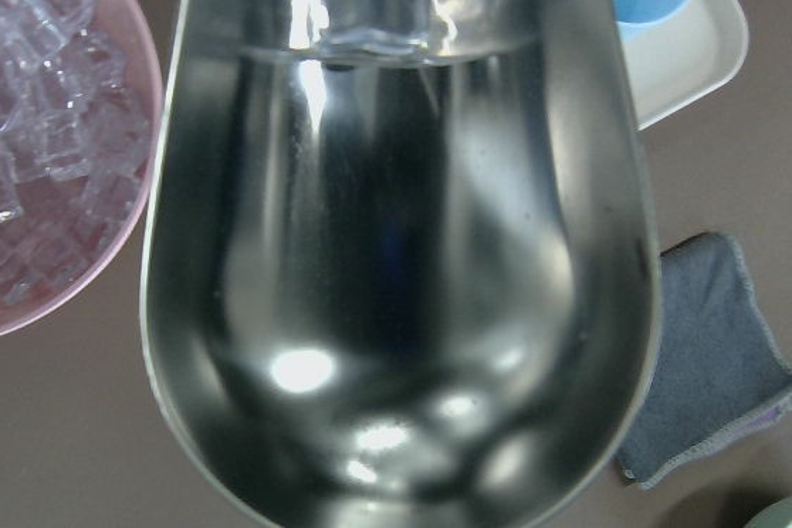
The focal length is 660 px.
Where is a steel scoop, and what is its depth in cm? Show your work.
Location: (399, 263)
Edge pixels: (142, 336), (656, 336)
Size in pixels = 656 − 142 = 514 px
Actual size ≈ 11.0 cm
Distance from the camera = focal length × actual size ÷ size in pixels = 660 × 11.0 ÷ 514 = 14.1 cm
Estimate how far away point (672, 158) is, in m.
0.408
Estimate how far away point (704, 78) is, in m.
0.408
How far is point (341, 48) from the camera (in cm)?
15.0
